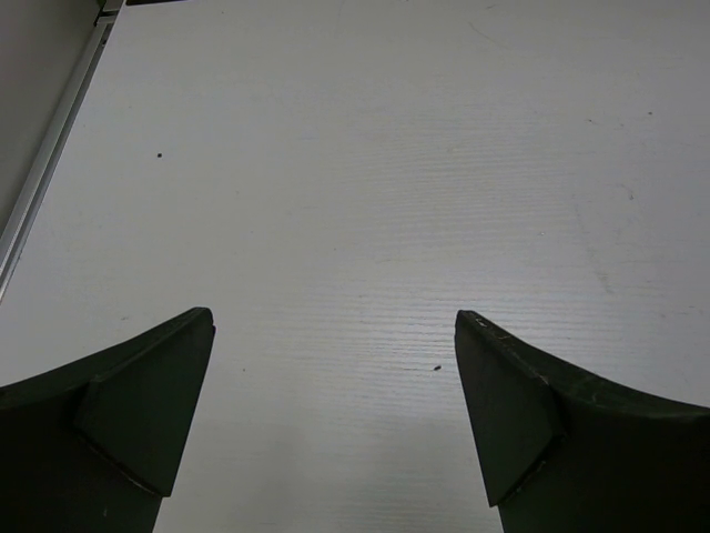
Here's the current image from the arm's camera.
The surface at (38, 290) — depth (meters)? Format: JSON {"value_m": 0.284}
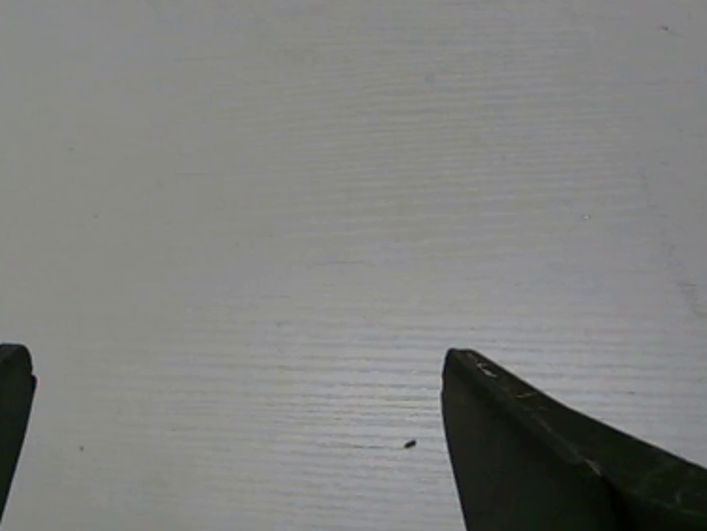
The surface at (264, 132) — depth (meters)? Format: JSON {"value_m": 0.285}
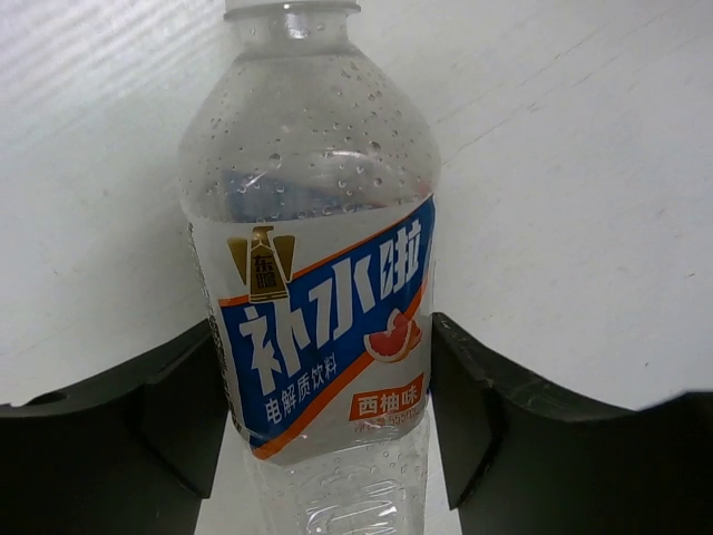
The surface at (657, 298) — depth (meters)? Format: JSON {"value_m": 0.242}
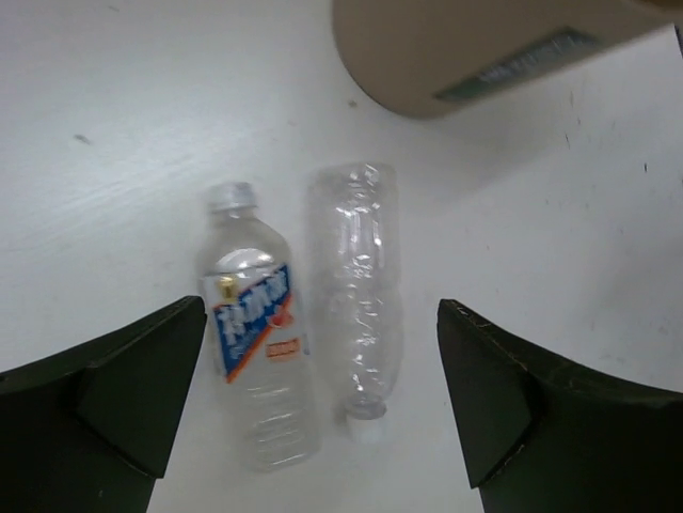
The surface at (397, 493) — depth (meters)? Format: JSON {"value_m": 0.378}
